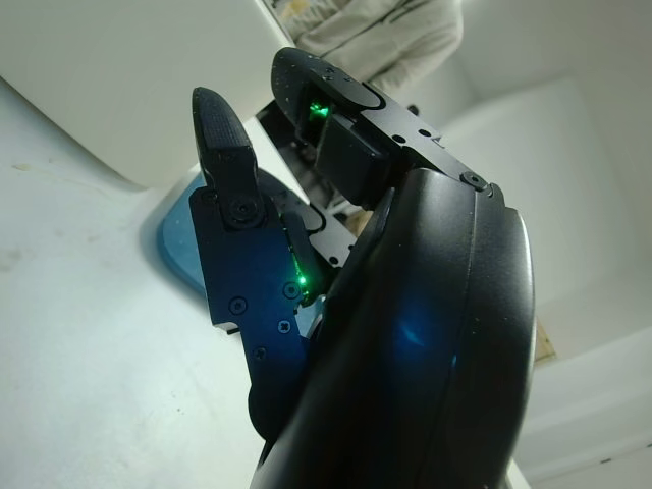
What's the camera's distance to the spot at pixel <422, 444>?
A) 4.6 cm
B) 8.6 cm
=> A
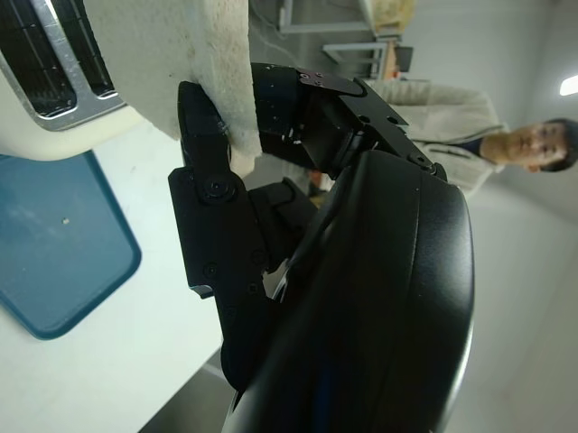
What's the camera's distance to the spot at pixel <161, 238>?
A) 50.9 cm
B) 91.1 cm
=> A
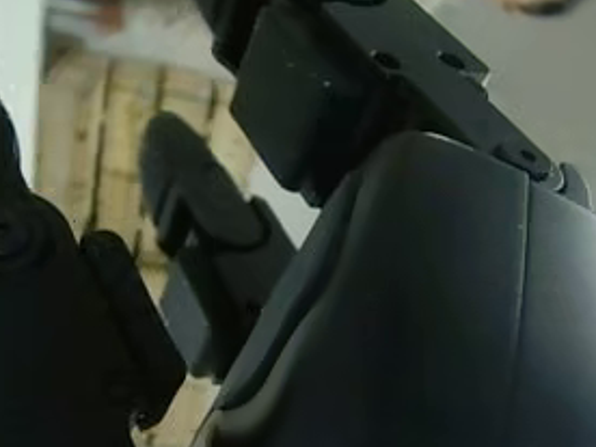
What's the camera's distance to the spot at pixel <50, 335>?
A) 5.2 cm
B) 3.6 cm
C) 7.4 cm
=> C
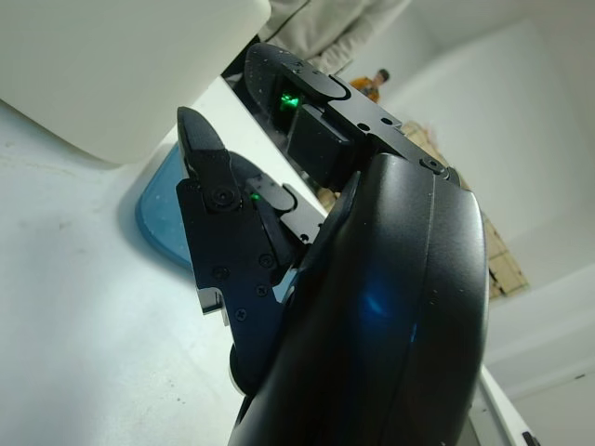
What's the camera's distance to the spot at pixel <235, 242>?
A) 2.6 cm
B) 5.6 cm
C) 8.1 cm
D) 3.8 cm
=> C
